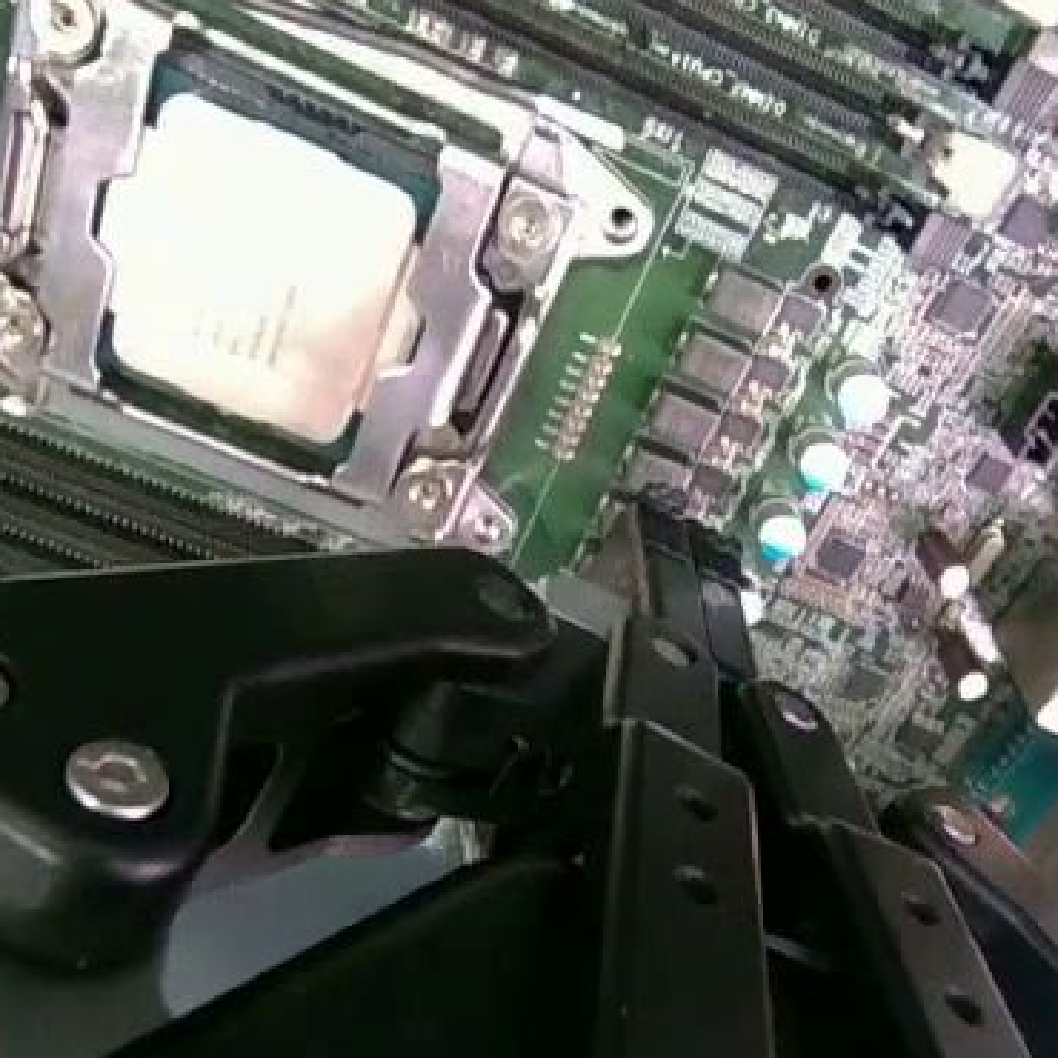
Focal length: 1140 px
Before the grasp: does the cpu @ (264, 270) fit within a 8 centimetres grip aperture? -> Yes.
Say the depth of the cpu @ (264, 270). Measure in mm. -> ~169 millimetres.
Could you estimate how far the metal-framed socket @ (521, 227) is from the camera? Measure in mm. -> ~167 millimetres.
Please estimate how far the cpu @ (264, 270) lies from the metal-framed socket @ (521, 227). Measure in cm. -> ~3.9 centimetres.
